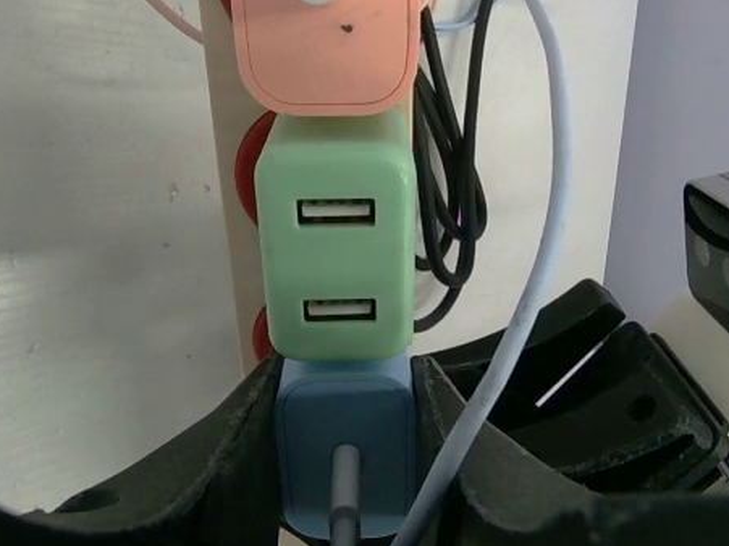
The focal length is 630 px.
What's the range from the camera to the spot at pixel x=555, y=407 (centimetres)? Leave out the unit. 20.2
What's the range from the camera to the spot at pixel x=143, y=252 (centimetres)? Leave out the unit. 23.4
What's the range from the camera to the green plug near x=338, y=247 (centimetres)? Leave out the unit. 10.6
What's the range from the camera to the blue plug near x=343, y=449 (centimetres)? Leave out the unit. 11.7
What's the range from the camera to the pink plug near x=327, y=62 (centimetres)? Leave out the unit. 9.6
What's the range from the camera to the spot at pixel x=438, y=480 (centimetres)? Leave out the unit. 8.2
